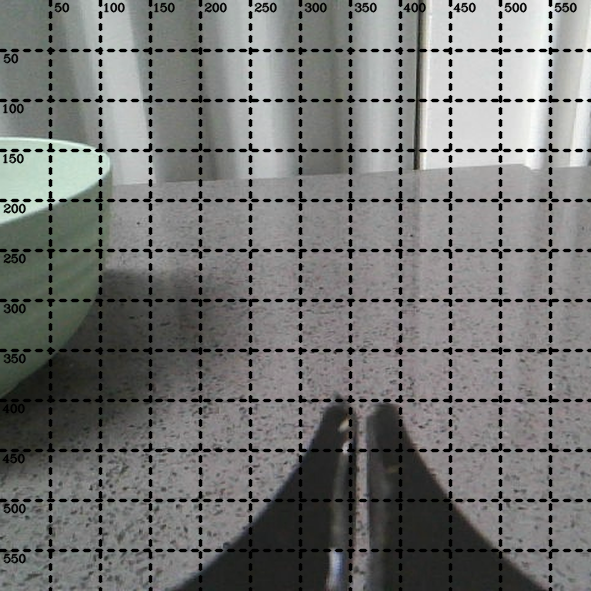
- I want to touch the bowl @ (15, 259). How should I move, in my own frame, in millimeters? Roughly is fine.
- 121 mm to the left, 3 mm up and 109 mm forward, gripper frame.
